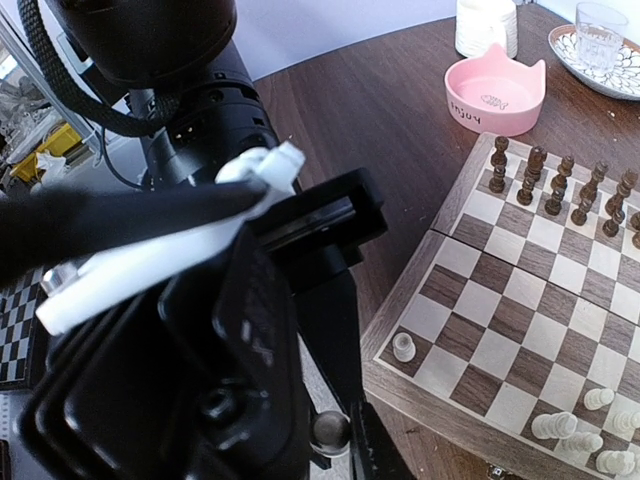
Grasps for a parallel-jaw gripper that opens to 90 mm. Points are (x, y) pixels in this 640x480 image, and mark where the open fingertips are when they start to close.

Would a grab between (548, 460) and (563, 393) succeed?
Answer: Yes

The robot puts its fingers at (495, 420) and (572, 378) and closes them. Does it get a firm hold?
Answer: No

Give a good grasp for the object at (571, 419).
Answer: [[520, 439], [577, 414]]

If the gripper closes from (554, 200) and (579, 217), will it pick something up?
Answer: No

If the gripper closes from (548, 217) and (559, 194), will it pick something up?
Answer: Yes

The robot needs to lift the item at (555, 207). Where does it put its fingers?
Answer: [[549, 192], [557, 218]]

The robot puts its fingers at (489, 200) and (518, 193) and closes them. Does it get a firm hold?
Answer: No

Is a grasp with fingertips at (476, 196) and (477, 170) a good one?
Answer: No

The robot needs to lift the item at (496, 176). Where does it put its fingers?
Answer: [[473, 190], [519, 178]]

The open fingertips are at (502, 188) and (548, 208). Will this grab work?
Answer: No

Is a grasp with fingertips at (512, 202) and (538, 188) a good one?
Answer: Yes

